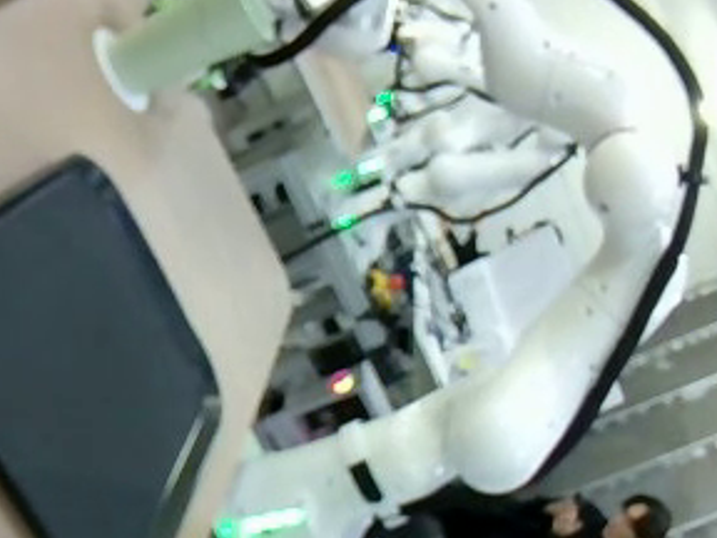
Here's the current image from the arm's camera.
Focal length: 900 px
How far is pixel (352, 305) beyond pixel (217, 46) as seen from the camera, in cm? -> 154.2 cm
What's the z-distance of pixel (123, 369) from the camera, in cm? -> 66.8 cm
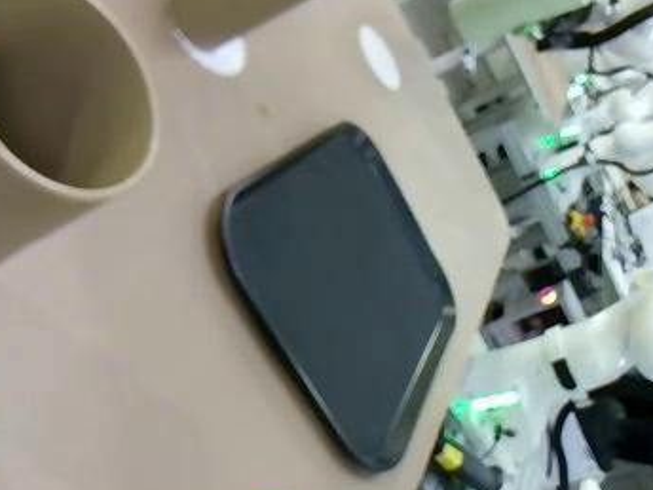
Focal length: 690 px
What's the z-distance of pixel (0, 251) from the camera, in cm? -> 23.2 cm
